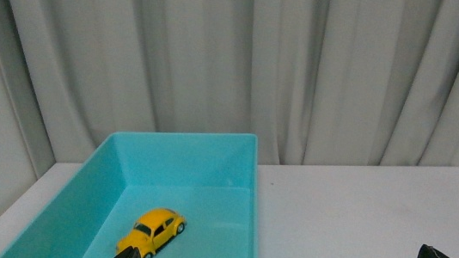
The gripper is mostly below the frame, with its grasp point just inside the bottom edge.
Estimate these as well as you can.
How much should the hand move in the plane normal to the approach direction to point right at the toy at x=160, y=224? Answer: 11.5cm to the left, then 20.5cm down
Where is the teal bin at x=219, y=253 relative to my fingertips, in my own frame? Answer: 3.9cm to the left, then 24.5cm down, then 26.5cm forward
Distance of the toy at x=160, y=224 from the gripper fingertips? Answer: 36.2cm
